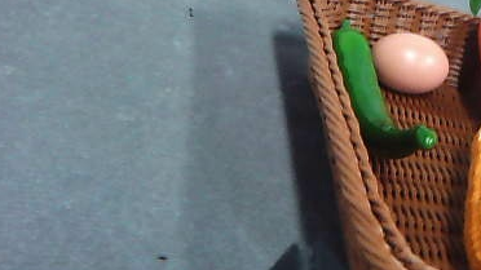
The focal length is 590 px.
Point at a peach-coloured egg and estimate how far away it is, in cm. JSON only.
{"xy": [410, 65], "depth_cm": 41.8}
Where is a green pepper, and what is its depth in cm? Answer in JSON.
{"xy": [393, 142], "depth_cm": 31.8}
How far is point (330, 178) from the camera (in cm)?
34.8
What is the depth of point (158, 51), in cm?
40.3
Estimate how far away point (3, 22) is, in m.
0.373
